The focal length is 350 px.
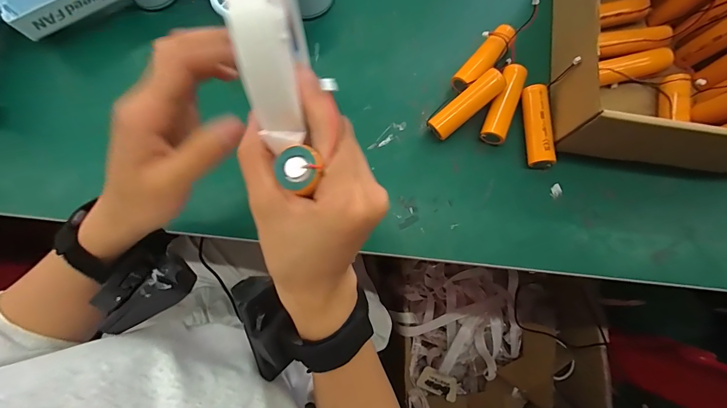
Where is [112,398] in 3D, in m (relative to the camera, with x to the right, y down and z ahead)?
(-0.142, 0.110, 0.194)

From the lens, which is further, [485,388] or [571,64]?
[485,388]

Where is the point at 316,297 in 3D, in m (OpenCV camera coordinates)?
(-0.026, 0.052, 0.194)

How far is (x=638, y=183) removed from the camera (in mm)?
309

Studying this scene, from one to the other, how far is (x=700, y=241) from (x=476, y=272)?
444mm

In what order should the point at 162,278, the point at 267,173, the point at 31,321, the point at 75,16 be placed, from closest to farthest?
the point at 267,173 < the point at 162,278 < the point at 31,321 < the point at 75,16

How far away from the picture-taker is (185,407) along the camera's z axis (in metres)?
0.201

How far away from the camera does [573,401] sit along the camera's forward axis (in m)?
0.700

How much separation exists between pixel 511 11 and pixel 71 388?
46.0cm

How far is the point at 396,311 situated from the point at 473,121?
0.464 metres

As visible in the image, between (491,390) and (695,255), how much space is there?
0.550 m

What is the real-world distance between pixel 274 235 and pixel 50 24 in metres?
0.348

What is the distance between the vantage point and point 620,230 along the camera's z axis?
0.302 meters

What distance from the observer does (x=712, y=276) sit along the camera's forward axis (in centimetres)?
29.1

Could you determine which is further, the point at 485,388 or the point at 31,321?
the point at 485,388

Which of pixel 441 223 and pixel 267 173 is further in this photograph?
pixel 441 223

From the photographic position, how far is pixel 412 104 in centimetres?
33.0

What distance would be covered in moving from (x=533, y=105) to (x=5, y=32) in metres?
0.511

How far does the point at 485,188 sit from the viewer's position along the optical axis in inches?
12.31

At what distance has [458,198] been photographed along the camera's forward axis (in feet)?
1.017

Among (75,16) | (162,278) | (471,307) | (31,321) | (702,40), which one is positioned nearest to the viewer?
(162,278)

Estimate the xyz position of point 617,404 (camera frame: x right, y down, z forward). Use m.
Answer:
(0.722, 0.571, 0.982)

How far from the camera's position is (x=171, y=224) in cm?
30.4
